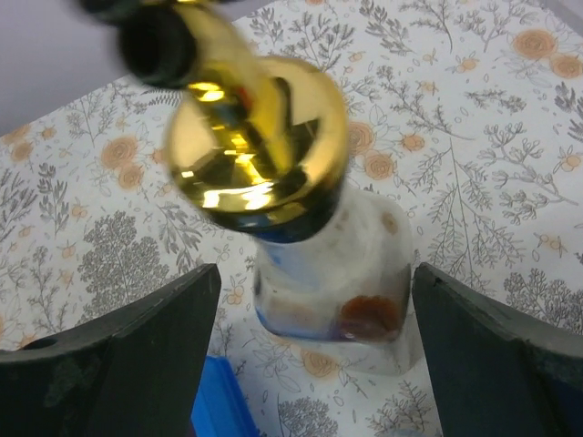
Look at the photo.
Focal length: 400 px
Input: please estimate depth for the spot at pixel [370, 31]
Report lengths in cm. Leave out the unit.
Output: 43.6
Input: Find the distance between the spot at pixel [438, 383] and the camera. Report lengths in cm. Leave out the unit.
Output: 11.6
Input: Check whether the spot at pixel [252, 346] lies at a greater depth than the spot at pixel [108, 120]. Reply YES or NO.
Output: NO.
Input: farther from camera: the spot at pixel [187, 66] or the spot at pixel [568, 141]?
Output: spot at pixel [568, 141]
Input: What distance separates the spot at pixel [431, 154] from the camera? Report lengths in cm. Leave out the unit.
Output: 35.2
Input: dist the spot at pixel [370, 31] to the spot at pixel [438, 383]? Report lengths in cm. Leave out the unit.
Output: 41.5
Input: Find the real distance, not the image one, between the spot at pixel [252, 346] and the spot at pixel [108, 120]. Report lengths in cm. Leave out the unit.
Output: 33.0
